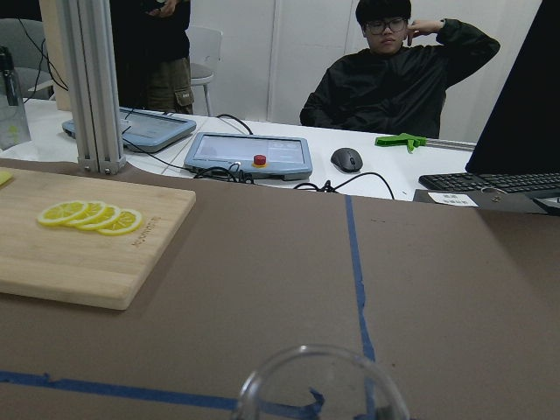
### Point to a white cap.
White cap not visible.

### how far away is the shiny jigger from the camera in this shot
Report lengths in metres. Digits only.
Not in the image.

### So how far away from us is the point at [408, 52] in this picture? Report lengths in metres. Digits only.
1.60

### Camera-to-seated person range? Report lengths in metres. Digits only.
1.58

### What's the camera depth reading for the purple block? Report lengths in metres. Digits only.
Not found.

